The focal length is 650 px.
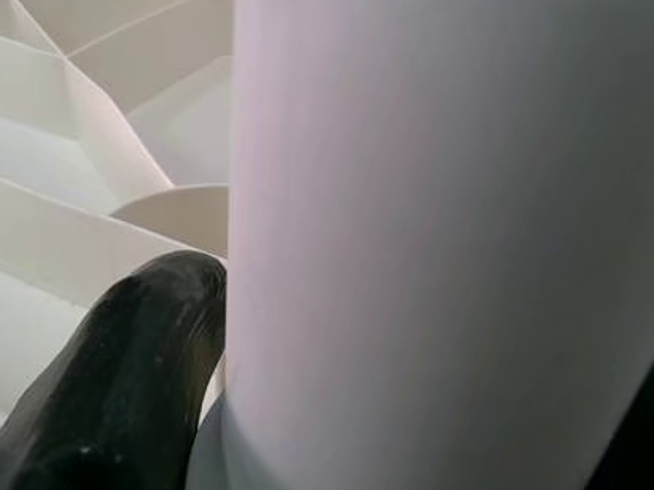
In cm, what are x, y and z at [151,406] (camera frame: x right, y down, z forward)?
(-1.7, 1.5, 6.2)

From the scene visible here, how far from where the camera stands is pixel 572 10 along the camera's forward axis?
4.3 centimetres

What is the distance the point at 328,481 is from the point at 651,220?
35 mm

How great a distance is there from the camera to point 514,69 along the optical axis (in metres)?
0.045

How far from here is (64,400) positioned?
60 millimetres

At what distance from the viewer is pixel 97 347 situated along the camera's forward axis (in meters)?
0.065

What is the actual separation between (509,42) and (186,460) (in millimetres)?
51

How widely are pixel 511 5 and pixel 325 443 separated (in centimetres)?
3.8

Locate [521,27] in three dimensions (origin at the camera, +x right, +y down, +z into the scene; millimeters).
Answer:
(13, -15, 44)

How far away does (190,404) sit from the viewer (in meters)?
0.069

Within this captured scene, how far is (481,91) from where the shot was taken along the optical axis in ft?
0.152

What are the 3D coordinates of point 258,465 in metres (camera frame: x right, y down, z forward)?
(-0.006, 0.021, 0.062)

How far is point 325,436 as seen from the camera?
0.185 feet

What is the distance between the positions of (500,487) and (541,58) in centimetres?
3.6

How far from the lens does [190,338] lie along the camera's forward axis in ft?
0.234

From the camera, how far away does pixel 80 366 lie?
6.3 cm

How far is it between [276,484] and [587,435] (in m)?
0.028
